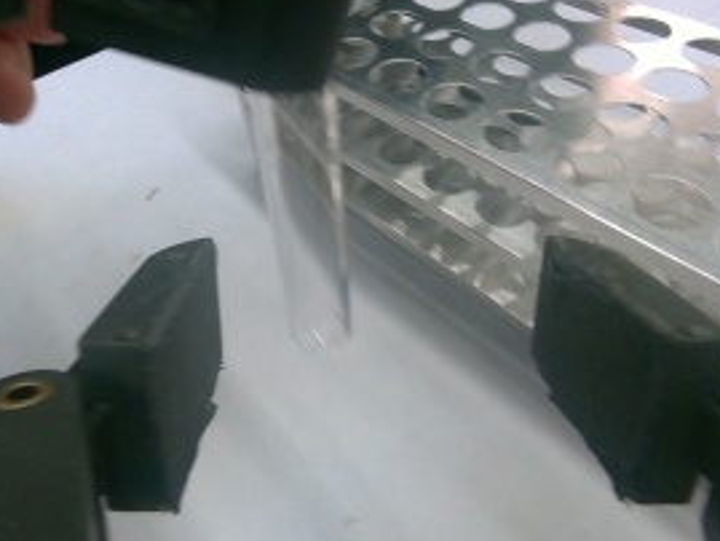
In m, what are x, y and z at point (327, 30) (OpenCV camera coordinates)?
(-0.004, -0.032, 0.079)

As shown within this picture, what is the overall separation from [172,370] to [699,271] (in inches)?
4.70

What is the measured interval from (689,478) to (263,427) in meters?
0.145

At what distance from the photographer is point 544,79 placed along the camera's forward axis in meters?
0.186

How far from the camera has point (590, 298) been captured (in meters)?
0.089

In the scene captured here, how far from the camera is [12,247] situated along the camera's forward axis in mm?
262

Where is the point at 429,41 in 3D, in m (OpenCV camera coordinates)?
(0.024, -0.080, 0.207)

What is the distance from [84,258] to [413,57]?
0.165 meters

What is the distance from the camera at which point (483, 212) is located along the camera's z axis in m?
0.192

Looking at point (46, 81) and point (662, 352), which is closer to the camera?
point (662, 352)

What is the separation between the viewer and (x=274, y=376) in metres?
0.209

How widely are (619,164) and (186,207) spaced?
0.188m

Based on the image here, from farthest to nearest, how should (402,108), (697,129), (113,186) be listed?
(113,186)
(402,108)
(697,129)

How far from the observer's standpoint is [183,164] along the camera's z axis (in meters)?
0.291

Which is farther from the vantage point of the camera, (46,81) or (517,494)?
(46,81)

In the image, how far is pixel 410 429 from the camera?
193 mm

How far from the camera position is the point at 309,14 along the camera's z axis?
76 millimetres

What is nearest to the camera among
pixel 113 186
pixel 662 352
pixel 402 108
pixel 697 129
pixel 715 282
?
pixel 662 352

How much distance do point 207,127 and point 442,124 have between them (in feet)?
0.561

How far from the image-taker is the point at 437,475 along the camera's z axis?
182 millimetres

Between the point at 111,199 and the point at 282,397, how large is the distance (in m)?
0.144

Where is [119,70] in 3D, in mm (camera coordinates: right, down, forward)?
(-148, -122, 353)

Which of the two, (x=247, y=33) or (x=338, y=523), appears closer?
(x=247, y=33)
